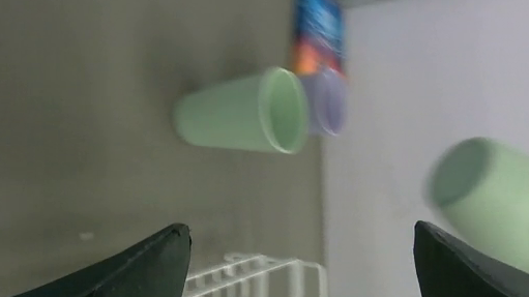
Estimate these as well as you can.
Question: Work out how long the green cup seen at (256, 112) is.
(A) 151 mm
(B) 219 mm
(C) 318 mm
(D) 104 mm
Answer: (A) 151 mm

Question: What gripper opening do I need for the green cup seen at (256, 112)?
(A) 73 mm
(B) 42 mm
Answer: (A) 73 mm

